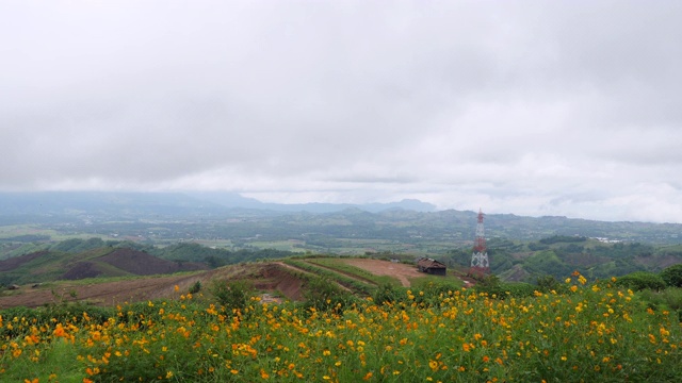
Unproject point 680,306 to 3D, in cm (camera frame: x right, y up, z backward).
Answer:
(869, -296, -1042)

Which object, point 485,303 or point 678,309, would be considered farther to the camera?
point 678,309

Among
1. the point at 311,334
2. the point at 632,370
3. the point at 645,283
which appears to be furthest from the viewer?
the point at 645,283

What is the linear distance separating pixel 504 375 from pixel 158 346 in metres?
4.57

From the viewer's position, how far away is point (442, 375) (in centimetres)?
482

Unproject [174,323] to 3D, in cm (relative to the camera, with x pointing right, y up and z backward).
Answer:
(-273, -217, -666)

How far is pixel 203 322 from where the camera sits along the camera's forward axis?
7.12 metres

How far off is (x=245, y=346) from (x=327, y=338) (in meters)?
1.29

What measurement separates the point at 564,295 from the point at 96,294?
153 feet

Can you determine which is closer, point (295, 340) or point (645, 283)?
point (295, 340)

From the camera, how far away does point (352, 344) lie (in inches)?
207

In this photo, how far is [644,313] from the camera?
7180mm

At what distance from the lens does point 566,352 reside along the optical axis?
5.18 metres

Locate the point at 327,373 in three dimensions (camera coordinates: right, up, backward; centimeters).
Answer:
(-16, -220, -490)

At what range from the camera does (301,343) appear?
5.76 metres

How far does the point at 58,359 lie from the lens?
535 centimetres

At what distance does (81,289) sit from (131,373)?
4872 centimetres

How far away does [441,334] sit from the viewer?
5965 mm

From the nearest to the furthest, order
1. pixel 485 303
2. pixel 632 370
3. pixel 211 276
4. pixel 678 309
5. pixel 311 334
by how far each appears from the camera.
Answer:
pixel 632 370 < pixel 311 334 < pixel 485 303 < pixel 678 309 < pixel 211 276

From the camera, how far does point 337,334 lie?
6402 mm

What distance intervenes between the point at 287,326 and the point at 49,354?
131 inches

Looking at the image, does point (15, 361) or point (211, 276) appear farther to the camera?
point (211, 276)

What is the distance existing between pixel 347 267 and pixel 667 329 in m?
40.3
